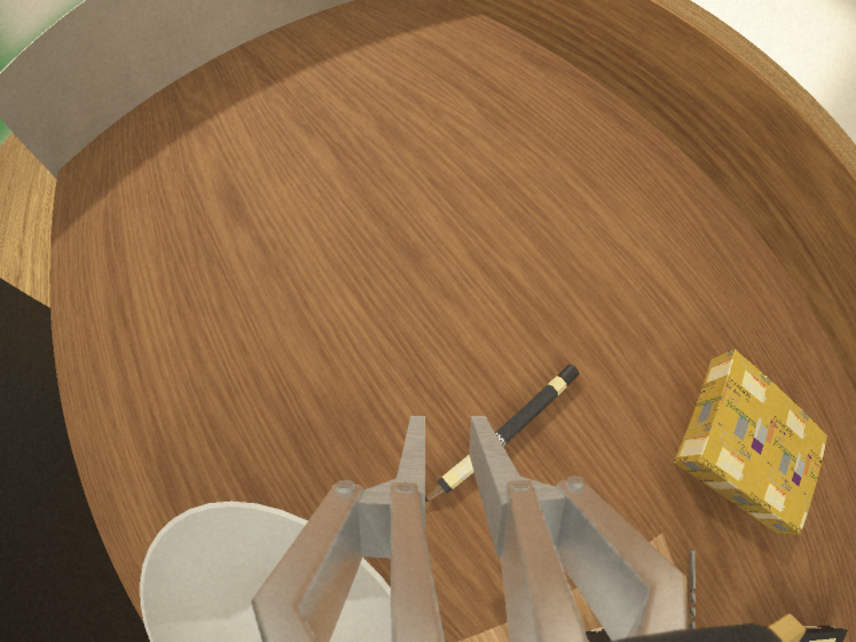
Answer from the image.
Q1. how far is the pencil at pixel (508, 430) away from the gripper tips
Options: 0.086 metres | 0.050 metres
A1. 0.086 metres

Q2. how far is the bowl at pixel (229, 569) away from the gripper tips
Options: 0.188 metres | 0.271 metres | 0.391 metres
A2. 0.188 metres

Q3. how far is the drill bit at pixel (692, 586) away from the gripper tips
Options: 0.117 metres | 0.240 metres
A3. 0.240 metres

